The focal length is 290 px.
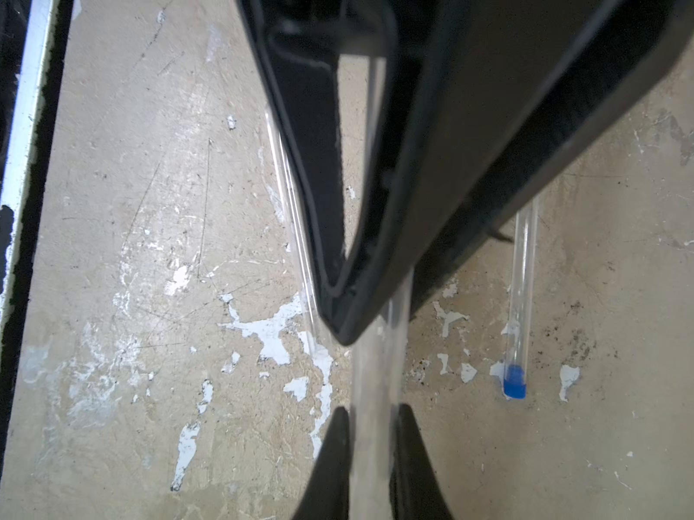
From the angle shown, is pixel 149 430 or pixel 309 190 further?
pixel 149 430

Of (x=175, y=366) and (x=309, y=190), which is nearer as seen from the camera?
(x=309, y=190)

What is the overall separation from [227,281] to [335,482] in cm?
14.5

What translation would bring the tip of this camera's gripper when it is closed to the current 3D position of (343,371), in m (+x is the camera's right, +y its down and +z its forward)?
(-0.009, 0.021, 0.108)

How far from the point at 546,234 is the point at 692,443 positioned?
0.28 meters

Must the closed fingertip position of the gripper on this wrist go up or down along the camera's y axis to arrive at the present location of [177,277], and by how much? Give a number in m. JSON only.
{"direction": "up", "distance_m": 0.040}

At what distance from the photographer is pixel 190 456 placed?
192 mm

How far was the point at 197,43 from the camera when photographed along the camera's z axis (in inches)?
6.83

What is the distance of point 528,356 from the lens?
22.9cm

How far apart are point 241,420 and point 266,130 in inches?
6.82

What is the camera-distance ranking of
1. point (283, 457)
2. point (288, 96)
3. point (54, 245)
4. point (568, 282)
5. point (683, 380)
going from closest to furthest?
point (288, 96), point (54, 245), point (283, 457), point (568, 282), point (683, 380)

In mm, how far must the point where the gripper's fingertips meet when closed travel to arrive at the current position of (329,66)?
96

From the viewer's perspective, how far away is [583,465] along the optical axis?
0.25 metres

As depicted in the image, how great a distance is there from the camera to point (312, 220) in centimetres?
7.3

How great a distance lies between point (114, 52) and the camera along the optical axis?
16.8 cm

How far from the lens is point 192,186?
17.9cm

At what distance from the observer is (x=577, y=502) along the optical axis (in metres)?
0.25

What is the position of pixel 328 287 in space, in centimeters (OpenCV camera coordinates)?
(-0.4, 0.7, 7.7)

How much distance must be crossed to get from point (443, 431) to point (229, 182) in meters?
0.23

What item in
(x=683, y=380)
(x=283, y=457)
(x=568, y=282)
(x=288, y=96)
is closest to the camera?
(x=288, y=96)

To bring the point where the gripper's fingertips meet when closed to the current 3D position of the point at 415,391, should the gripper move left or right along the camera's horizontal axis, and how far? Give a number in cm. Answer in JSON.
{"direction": "right", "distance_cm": 4.4}

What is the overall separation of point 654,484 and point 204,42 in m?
0.51

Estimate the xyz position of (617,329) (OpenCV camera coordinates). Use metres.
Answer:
(0.239, 0.057, 0.242)

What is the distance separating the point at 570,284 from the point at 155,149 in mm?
309

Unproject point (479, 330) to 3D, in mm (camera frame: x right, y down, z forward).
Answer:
(102, 51, 219)

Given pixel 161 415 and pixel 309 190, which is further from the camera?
pixel 161 415

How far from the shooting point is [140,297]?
180 mm
